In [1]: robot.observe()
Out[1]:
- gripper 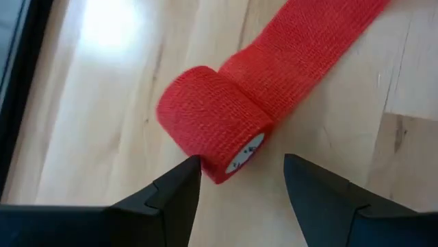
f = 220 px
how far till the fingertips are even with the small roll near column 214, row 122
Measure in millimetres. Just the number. 8
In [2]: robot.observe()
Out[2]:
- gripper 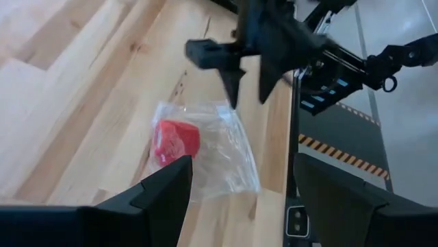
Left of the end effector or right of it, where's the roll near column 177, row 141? left
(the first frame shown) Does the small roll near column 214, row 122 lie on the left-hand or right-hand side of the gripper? left
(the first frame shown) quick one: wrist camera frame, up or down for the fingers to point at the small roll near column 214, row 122 up
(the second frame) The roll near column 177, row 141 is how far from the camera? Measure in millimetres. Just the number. 315
